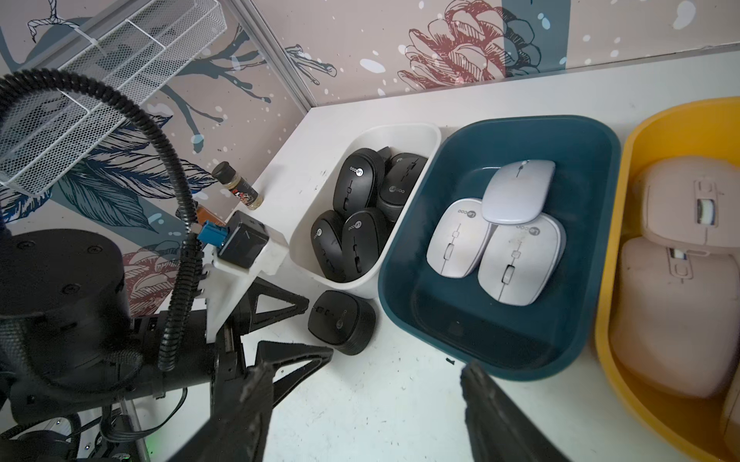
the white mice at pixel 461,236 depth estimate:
282 mm
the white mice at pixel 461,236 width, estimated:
56 mm
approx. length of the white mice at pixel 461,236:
90 mm
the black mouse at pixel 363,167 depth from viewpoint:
341 mm
